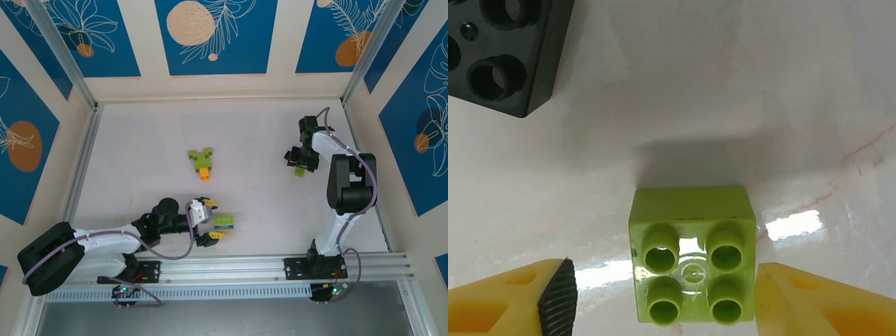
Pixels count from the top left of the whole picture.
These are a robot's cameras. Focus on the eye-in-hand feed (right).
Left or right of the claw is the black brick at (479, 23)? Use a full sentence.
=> With the gripper as reference, the black brick at (479, 23) sits to the left.
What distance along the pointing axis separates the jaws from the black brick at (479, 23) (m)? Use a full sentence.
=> Looking down the gripper's axis, the fingertips are behind the black brick at (479, 23) by 0.017 m.
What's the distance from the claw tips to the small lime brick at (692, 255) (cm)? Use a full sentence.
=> The straight-line distance between the gripper tips and the small lime brick at (692, 255) is 1.0 cm.
